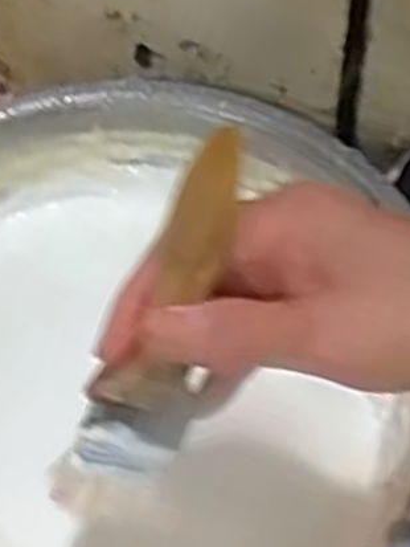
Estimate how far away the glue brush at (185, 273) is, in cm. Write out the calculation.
Edge pixels: (241, 136), (76, 514)
True size across the view ≈ 13.3 cm
Size in the image = √((241 − 76)² + (514 − 136)²) = 412 px
Focal length ≈ 1000 px
Distance = focal length × true size ÷ size in the image = 1000 × 13.3 ÷ 412 = 32.3 cm
